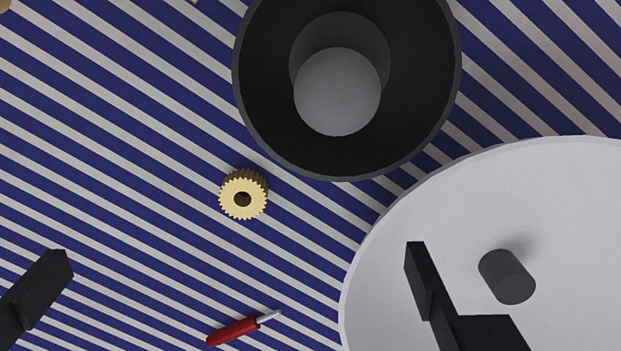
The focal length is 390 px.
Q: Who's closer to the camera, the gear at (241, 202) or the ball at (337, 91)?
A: ball
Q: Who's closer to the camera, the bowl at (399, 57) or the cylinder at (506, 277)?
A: bowl
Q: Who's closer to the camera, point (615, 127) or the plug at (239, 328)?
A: point (615, 127)
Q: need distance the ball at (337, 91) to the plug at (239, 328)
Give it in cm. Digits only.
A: 18.1
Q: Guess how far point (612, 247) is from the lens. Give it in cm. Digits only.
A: 22.5
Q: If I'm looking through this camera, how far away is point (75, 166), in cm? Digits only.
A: 22.0
